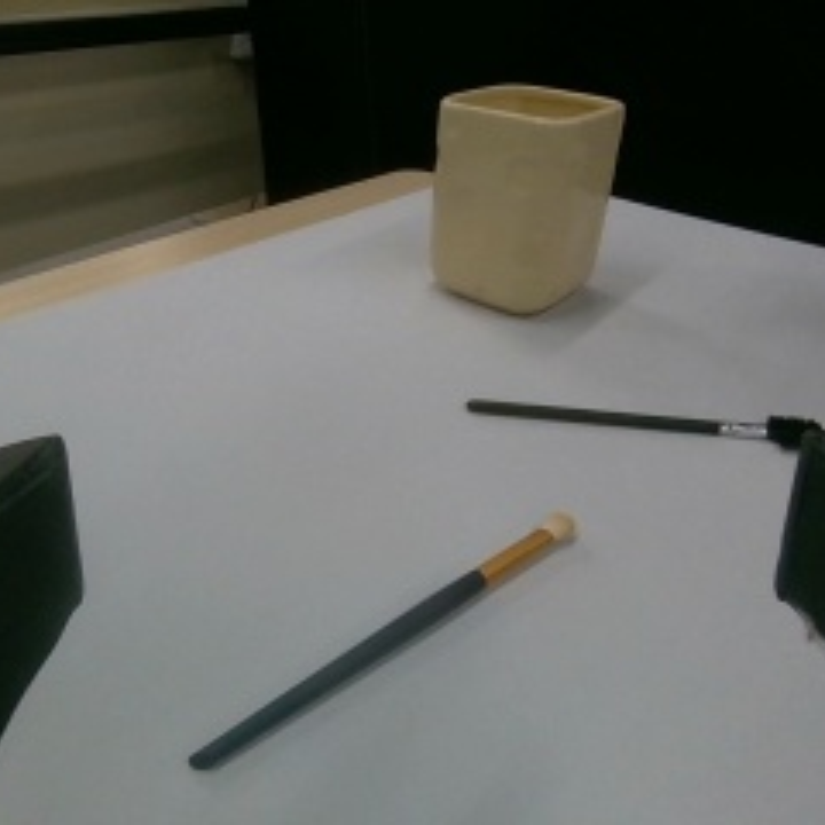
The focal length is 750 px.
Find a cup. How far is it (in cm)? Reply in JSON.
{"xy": [527, 139], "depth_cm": 37.5}
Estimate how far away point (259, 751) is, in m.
0.204
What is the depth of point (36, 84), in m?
1.431
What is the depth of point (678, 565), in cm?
26.6
